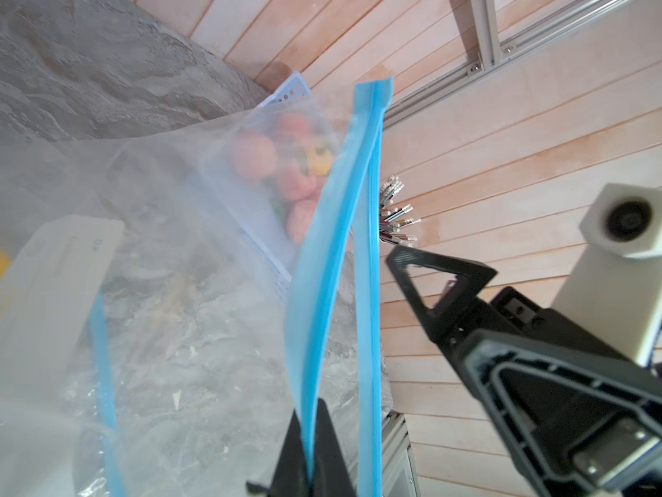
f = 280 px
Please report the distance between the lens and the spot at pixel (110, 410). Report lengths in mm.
I'd say 246 mm.
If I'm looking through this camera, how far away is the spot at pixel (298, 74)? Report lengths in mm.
Roughly 492 mm from the viewpoint.
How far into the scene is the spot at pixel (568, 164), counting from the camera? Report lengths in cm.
Depth: 57.5 cm.
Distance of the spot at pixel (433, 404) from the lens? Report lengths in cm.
The depth is 69.1 cm.
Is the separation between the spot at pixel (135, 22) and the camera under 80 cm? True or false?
True
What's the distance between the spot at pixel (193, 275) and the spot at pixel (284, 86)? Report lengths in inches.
12.8 in
